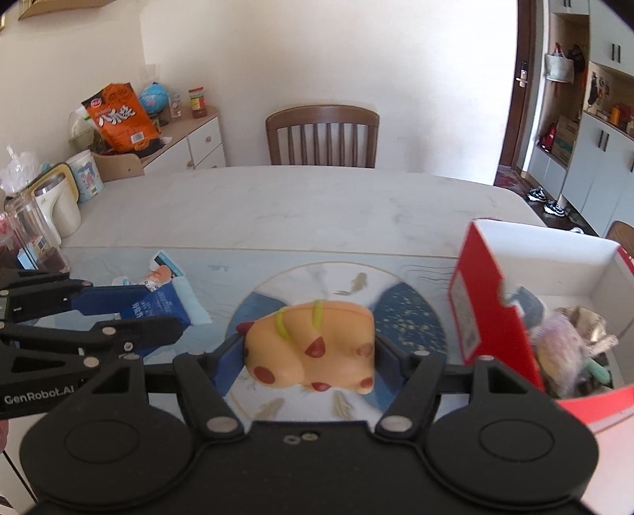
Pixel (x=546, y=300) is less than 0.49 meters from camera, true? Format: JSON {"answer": true}
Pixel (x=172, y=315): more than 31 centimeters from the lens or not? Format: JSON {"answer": false}
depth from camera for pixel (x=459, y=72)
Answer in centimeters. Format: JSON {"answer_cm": 87.5}
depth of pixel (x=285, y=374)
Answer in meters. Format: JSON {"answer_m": 0.122}
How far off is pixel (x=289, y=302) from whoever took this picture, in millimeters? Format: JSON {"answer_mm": 350}
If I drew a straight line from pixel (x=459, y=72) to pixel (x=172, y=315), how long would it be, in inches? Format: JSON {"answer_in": 50.7}
